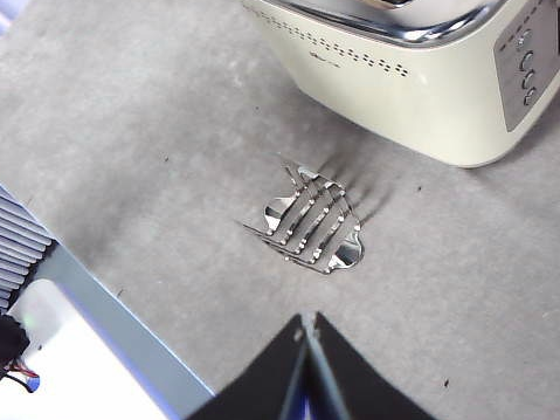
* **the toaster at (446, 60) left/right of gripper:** right
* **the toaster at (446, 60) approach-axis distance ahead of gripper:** 22 cm
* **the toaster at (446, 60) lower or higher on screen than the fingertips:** higher
